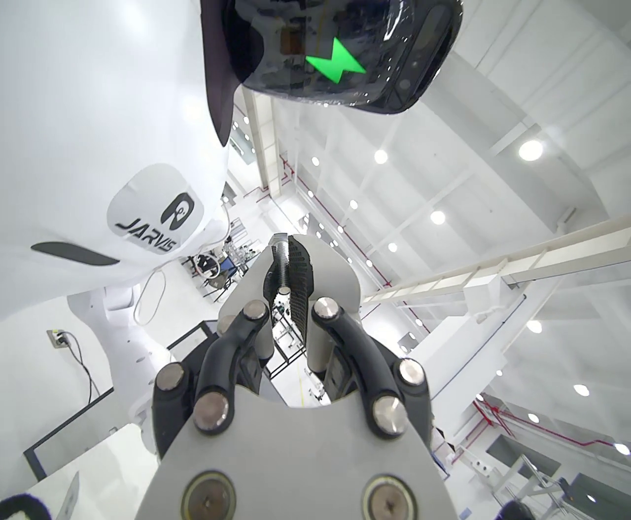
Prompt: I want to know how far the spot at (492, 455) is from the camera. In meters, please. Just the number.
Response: 4.86

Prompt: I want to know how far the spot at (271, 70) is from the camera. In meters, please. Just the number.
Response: 0.24

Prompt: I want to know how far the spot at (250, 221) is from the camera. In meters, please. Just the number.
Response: 7.12

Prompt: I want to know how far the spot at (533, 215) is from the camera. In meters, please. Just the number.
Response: 2.67

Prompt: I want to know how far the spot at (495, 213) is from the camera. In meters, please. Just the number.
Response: 3.08

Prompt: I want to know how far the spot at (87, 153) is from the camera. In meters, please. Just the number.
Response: 0.13

